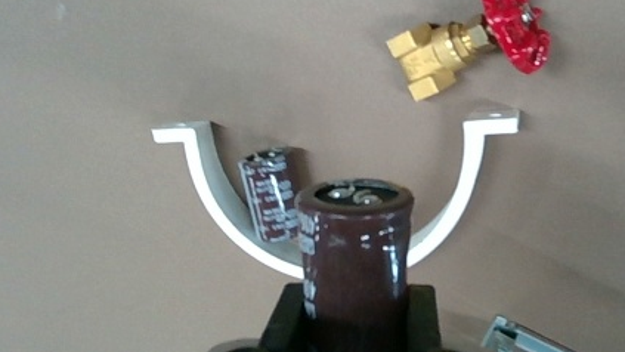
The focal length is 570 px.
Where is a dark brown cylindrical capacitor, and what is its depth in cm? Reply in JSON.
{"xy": [355, 306], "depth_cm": 14.2}
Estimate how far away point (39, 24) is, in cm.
34.0
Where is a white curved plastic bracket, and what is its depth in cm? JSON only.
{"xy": [219, 188], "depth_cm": 32.6}
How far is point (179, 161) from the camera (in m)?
0.34
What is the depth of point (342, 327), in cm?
14.4
